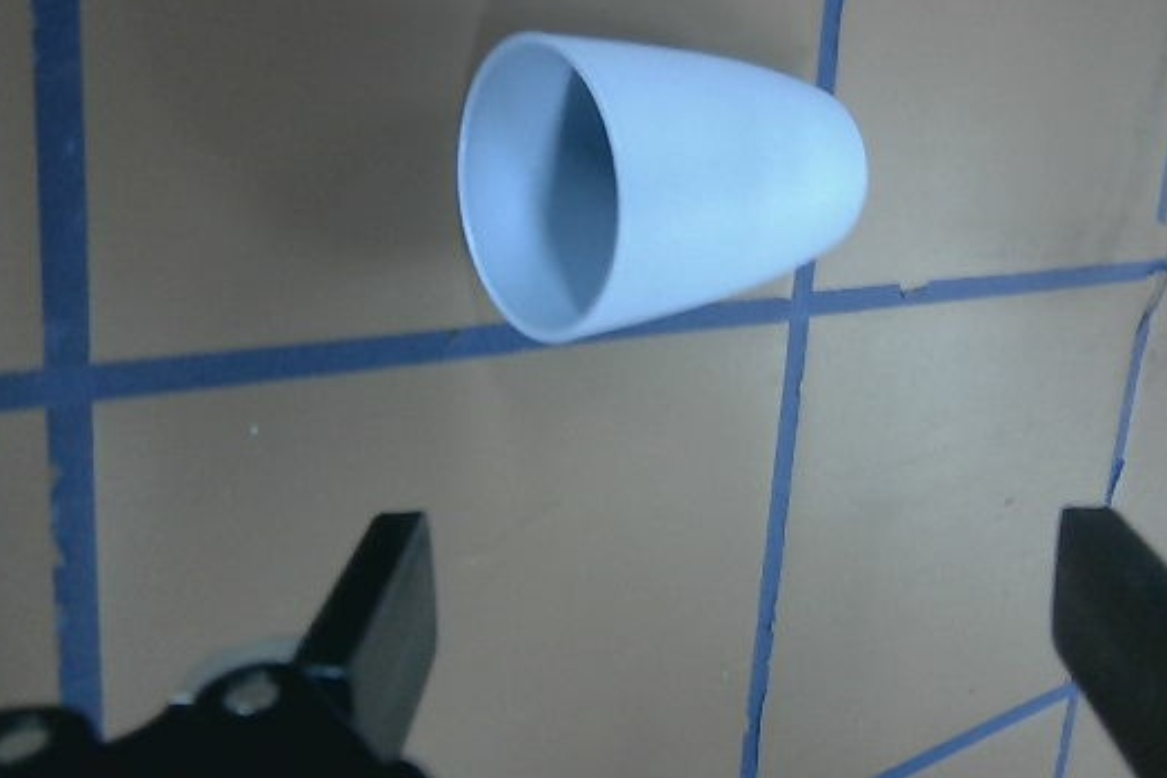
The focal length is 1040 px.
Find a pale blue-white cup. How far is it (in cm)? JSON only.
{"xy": [641, 181], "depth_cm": 26.2}
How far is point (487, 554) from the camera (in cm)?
35.3
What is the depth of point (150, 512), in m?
0.288
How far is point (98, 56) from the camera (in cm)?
25.6
